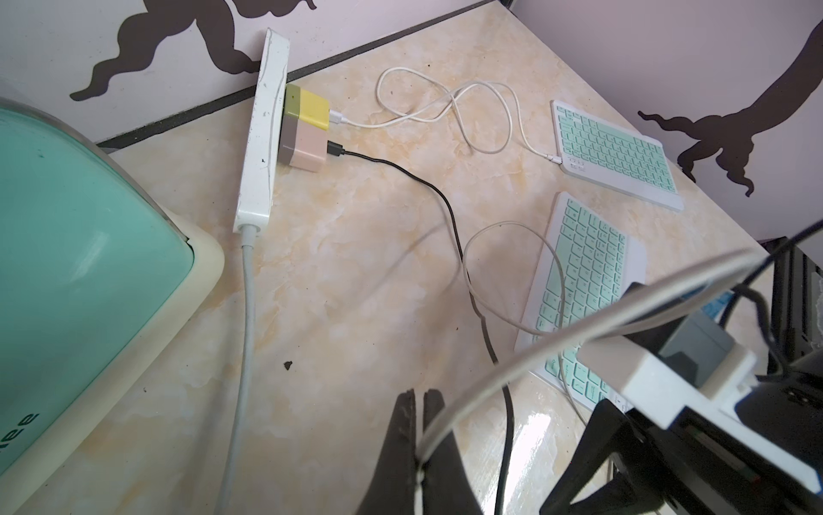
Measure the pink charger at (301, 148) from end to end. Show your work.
True size ~ 4.5 cm
Opposite edges: (296, 167), (308, 123)
Apparent size = sqrt((308 - 296)**2 + (167 - 123)**2) = 46 px
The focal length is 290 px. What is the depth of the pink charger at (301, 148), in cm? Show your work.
Depth = focal length * true size / apparent size = 290 * 4.5 / 46 = 28.4 cm
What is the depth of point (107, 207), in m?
0.134
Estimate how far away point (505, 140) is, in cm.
43.2
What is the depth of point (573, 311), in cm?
34.2
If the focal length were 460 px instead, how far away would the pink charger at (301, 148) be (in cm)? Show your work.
Depth = focal length * true size / apparent size = 460 * 4.5 / 46 = 45.0 cm
